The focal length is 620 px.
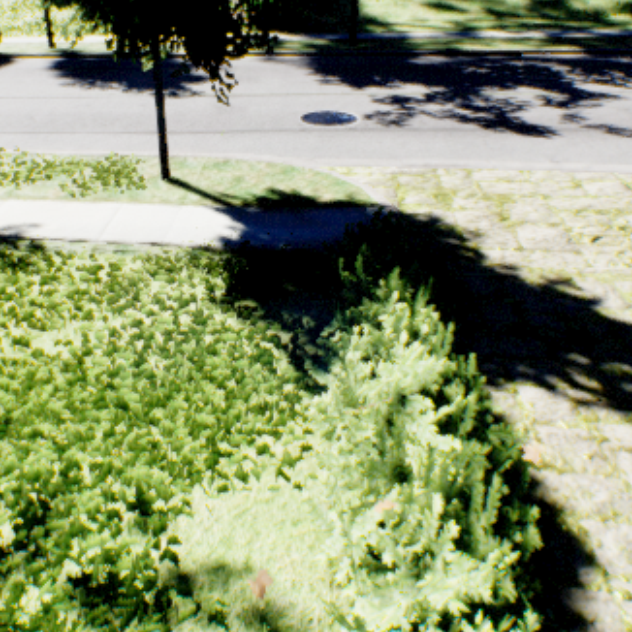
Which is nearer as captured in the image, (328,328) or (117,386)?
(117,386)

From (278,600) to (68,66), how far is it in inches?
664

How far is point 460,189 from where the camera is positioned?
9126 mm

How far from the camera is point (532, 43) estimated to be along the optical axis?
18109mm

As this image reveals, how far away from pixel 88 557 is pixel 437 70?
1502 cm

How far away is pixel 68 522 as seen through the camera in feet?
11.7

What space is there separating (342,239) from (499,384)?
9.59 ft

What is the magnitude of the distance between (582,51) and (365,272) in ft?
48.0

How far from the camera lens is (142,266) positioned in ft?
22.3

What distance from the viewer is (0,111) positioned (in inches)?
485

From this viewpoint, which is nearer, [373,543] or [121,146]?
[373,543]

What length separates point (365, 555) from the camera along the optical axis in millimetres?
3499

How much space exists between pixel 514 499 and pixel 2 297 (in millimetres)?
4879

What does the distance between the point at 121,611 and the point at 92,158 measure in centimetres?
821

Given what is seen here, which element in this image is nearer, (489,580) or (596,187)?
(489,580)

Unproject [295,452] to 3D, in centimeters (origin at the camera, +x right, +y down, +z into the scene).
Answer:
(-17, 89, 449)

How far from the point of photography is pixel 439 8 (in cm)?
2294

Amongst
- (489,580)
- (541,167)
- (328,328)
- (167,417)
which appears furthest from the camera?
(541,167)

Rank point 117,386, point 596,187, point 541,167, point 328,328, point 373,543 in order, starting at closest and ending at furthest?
point 373,543
point 117,386
point 328,328
point 596,187
point 541,167

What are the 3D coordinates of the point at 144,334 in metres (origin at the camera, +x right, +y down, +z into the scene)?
(-1.54, 0.15, 5.46)

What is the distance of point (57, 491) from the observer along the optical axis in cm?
377

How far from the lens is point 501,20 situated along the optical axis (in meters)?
21.9

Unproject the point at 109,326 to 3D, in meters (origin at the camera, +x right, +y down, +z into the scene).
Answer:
(-1.95, 0.09, 5.73)
